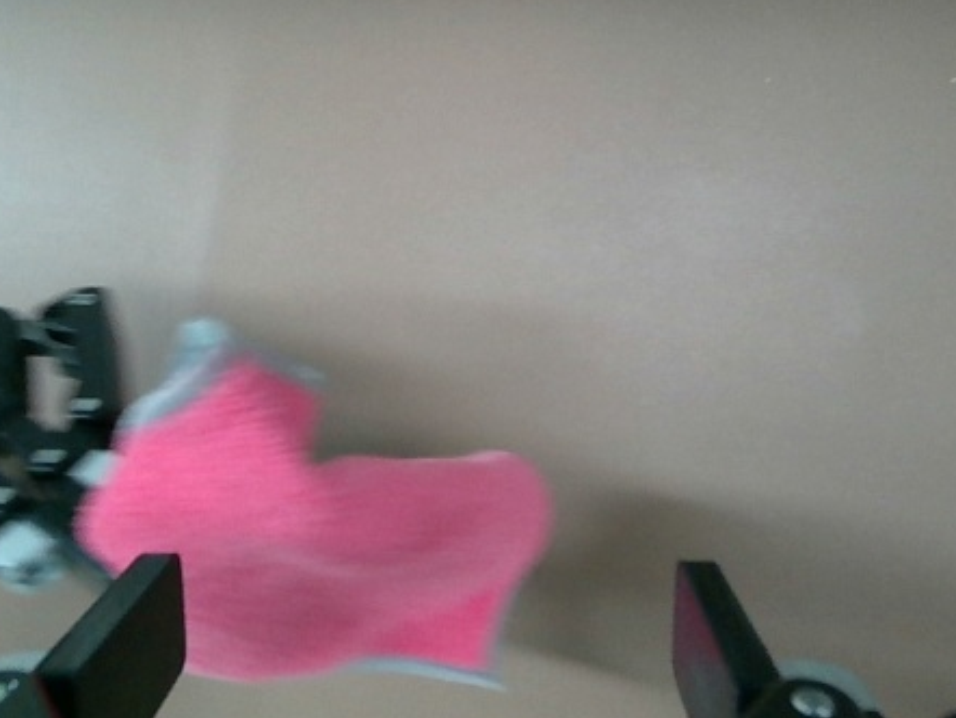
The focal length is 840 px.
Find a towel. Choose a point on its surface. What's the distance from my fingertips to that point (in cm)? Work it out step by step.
Where the fingertips would meet: pixel (437, 576), depth ≈ 16.4 cm
Towel: pixel (312, 539), depth ≈ 27.5 cm
Forward = object depth − fingertip depth = 27.5 − 16.4 = 11.1 cm
Right of the fingertips ≈ -4.8 cm
Down from the fingertips ≈ 2.9 cm
Distance = √(forward² + right² + down²) = √(11.1² + (-4.8)² + 2.9²) = 12.4 cm
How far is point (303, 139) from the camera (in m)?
0.608
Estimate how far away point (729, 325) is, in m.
0.477
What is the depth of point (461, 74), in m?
0.564
